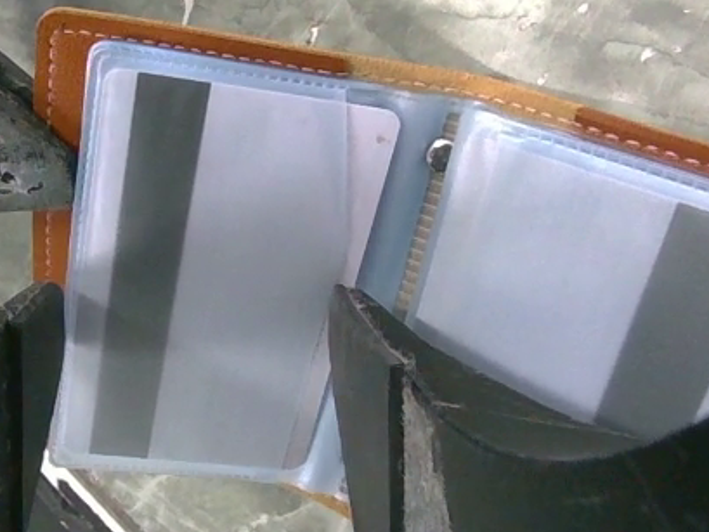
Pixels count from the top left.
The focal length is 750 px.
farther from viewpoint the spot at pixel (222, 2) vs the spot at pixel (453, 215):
The spot at pixel (222, 2)
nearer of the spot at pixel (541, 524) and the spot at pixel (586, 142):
The spot at pixel (541, 524)
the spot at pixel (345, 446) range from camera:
132 millimetres
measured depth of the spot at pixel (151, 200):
135 millimetres
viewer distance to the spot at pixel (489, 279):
134 millimetres
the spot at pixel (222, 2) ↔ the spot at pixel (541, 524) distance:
144 millimetres
